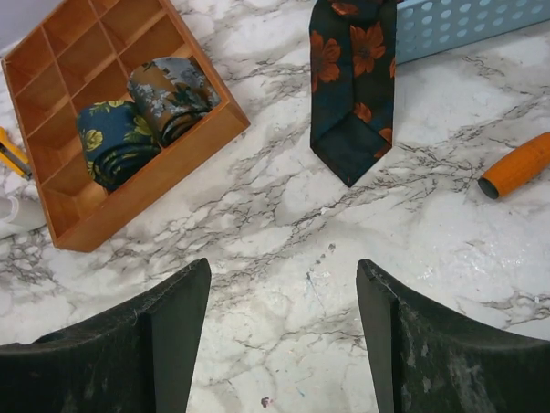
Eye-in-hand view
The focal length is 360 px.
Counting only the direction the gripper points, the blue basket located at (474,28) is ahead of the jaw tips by 252 millimeters.
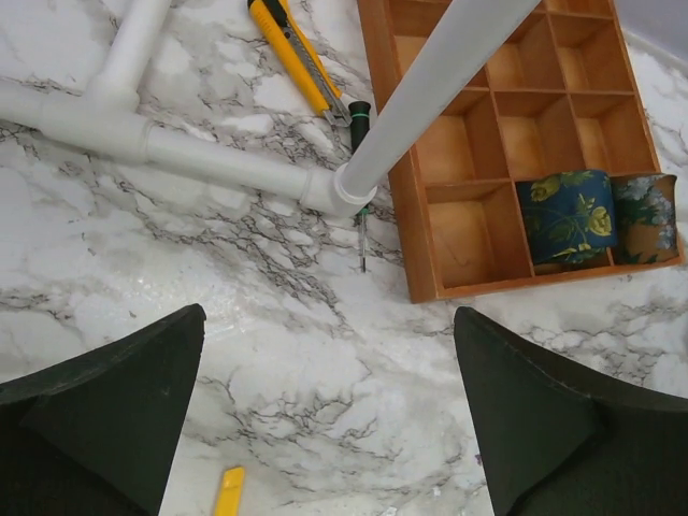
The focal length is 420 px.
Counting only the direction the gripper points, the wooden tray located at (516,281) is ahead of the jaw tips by 121 millimeters.
